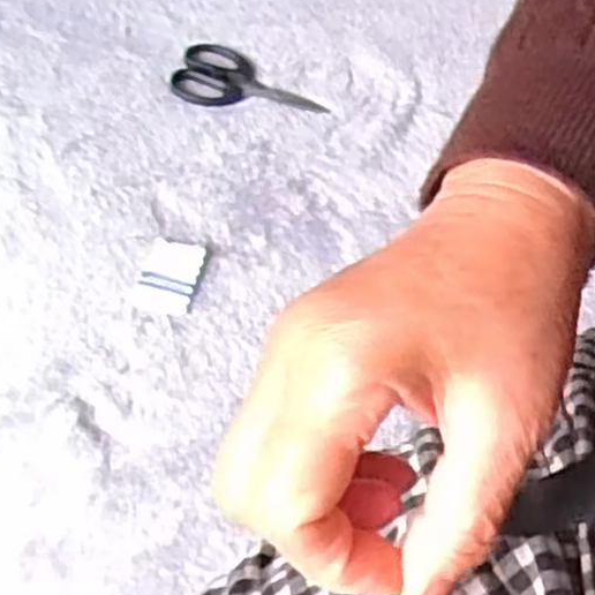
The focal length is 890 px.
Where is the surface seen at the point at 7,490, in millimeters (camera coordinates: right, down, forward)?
(-150, 99, 467)

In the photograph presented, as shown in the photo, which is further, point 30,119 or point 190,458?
point 30,119

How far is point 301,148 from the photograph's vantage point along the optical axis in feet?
2.062

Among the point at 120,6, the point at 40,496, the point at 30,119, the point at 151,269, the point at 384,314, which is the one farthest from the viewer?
the point at 120,6

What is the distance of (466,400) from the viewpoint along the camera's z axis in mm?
231

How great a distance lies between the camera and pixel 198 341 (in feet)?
1.723

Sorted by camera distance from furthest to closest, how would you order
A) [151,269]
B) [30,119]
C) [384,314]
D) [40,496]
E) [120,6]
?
1. [120,6]
2. [30,119]
3. [151,269]
4. [40,496]
5. [384,314]

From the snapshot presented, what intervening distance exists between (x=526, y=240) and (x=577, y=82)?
0.058 metres

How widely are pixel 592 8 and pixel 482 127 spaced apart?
0.054 metres

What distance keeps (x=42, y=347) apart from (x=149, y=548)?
134 millimetres

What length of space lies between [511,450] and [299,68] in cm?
49.5

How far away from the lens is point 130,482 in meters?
0.470

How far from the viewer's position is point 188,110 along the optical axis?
0.646 metres

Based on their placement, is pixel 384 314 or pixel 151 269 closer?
pixel 384 314

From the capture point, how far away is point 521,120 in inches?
10.30

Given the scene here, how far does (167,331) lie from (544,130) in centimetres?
31.6

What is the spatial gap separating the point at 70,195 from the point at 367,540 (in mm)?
398

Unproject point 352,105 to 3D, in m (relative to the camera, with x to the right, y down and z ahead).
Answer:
(0.041, -0.144, 0.657)

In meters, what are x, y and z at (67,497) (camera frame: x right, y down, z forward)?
(-0.118, 0.101, 0.464)

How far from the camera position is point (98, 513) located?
461 millimetres

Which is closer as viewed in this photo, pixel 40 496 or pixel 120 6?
pixel 40 496

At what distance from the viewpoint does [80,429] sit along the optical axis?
483 millimetres

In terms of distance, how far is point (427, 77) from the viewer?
26.29 inches
